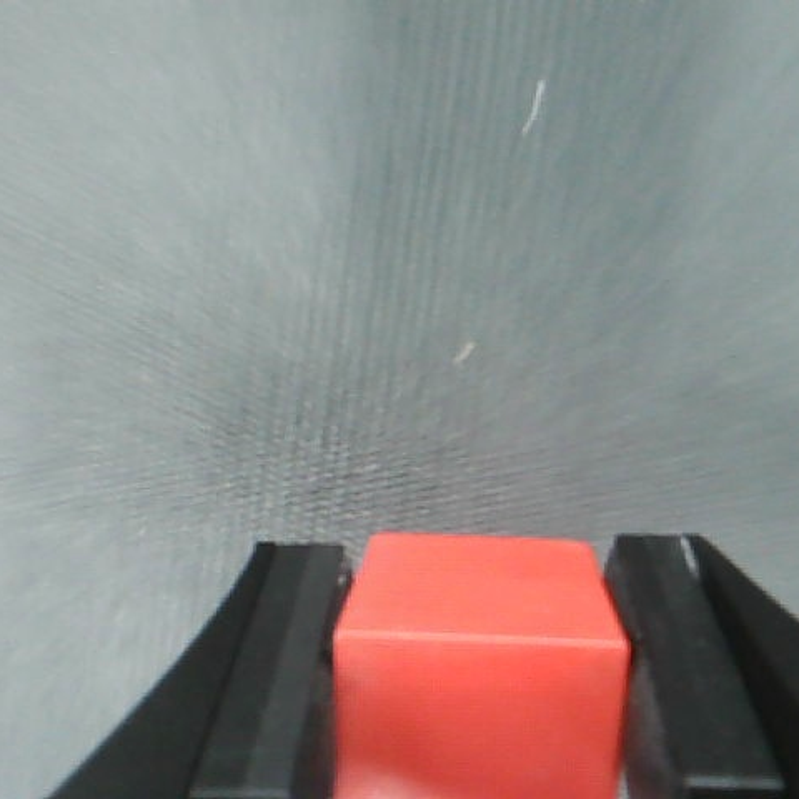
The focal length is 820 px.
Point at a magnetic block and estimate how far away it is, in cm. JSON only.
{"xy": [481, 648], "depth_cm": 9.1}
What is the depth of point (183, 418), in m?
0.157
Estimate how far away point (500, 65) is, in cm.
14.9
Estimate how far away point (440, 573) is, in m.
0.105
